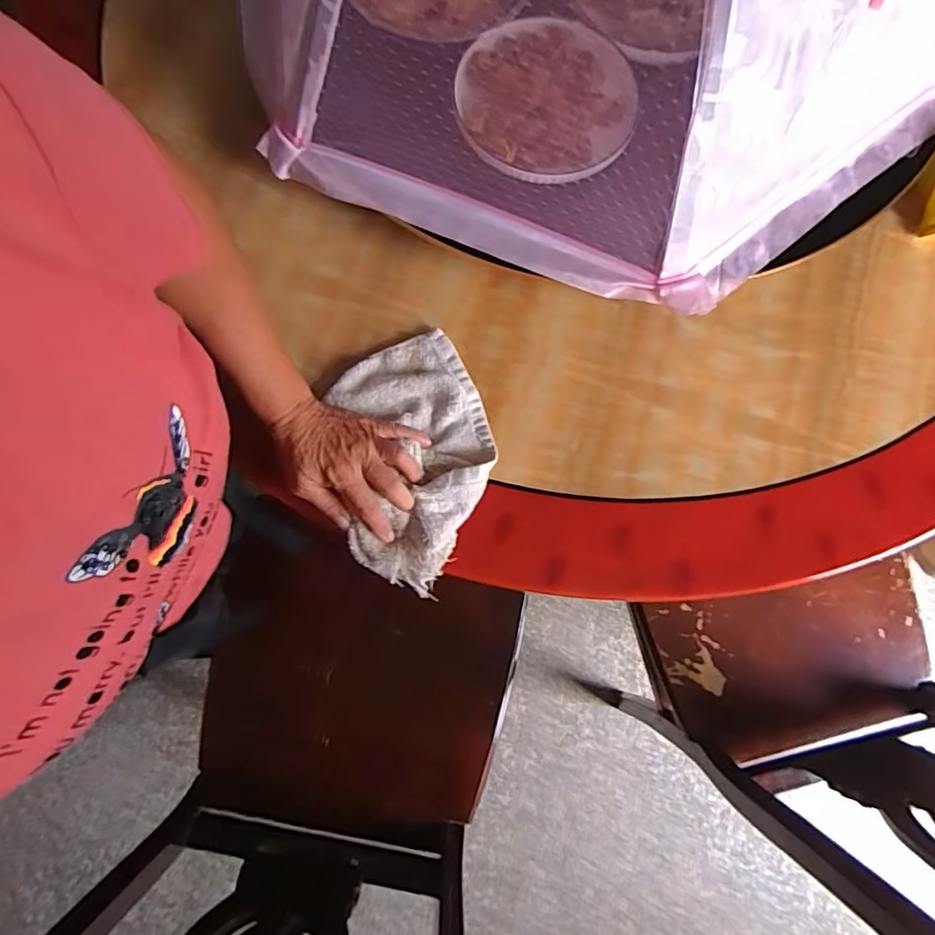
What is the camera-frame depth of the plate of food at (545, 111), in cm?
53.9
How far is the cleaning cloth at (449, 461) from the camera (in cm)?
52.1
